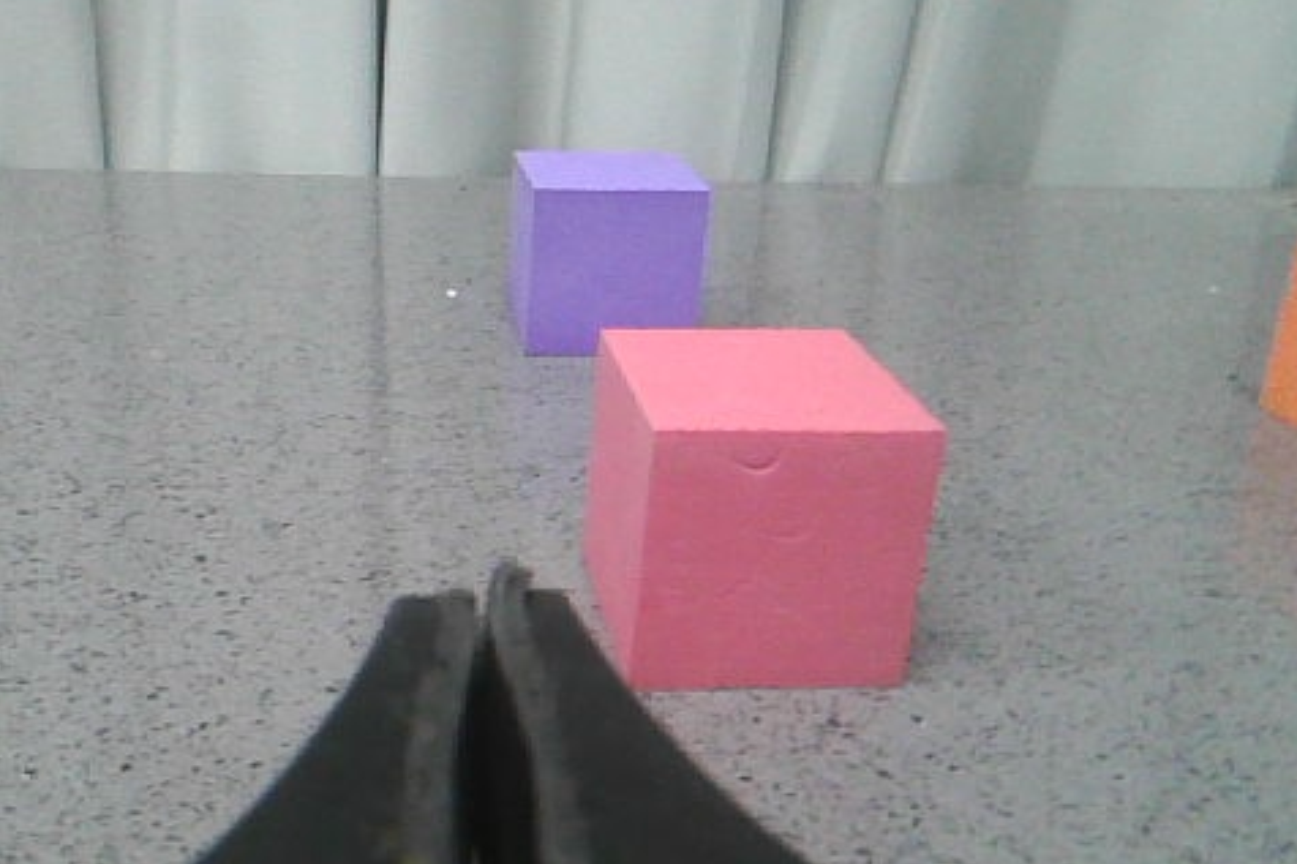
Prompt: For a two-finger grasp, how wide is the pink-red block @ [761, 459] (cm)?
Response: I'd estimate 7.8cm.

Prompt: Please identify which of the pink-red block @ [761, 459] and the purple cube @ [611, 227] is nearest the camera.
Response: The nearer one is the pink-red block.

